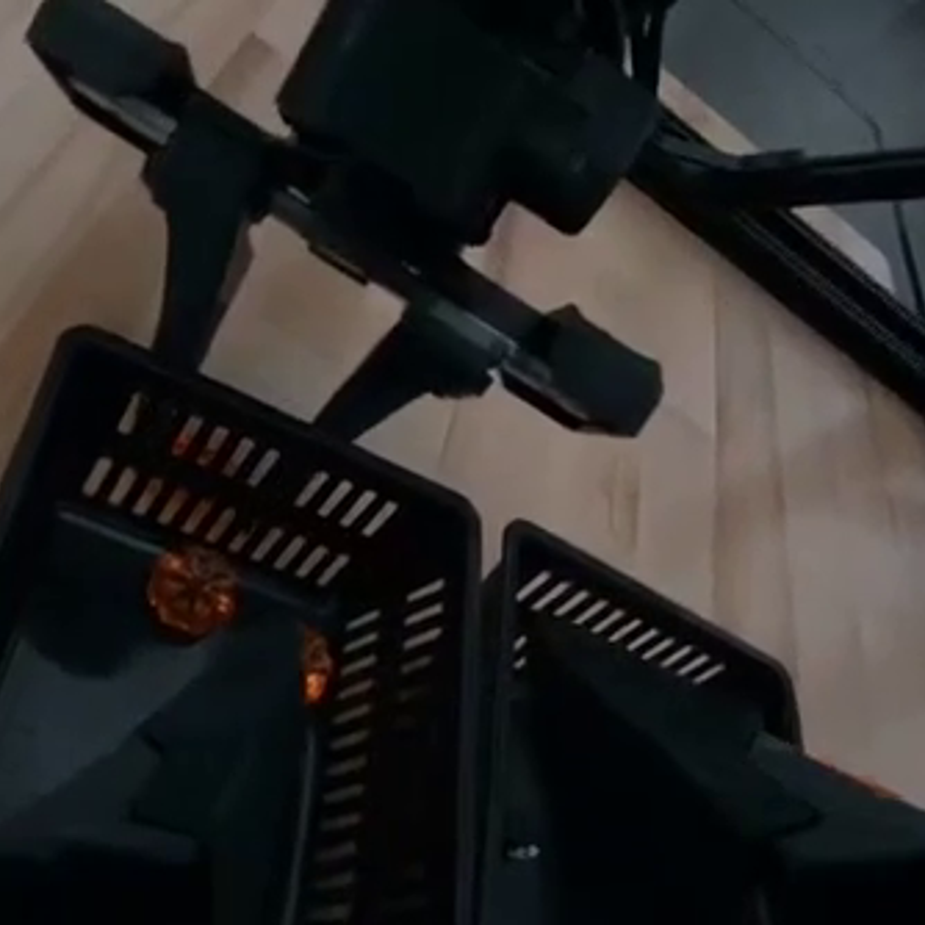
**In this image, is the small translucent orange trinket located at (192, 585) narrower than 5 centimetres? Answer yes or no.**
Yes

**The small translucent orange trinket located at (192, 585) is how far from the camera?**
24.0 centimetres

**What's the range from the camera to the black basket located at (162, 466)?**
22.9 centimetres

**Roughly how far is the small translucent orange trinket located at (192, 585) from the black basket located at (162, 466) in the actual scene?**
3.4 centimetres

